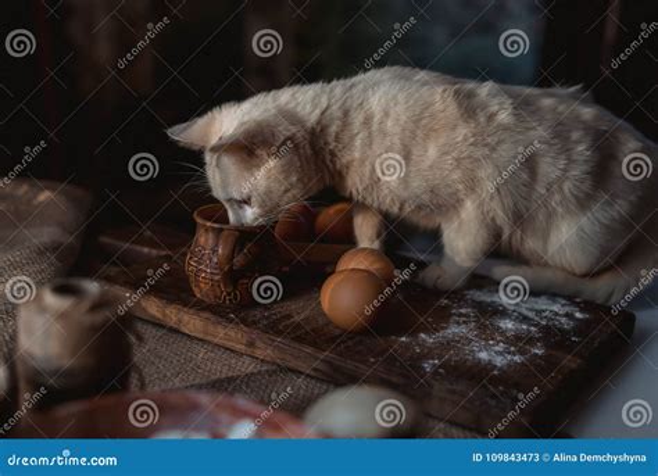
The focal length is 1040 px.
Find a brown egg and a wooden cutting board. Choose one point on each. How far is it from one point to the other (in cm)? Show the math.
Brown egg: at (353, 299), depth: about 83.8 cm
Wooden cutting board: at (412, 346), depth: about 84.6 cm
Difference across the image: about 6.2 cm
Depth difference = 84.6 - 83.8 = 0.8 cm
Total distance = sqrt(difference across the image^2 + depth difference^2) = sqrt(6.2^2 + 0.8^2) = 6.3 cm
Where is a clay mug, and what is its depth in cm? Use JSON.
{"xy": [231, 260], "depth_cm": 87.1}
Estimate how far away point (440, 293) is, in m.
0.94
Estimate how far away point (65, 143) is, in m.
1.16
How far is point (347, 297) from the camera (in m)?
0.84
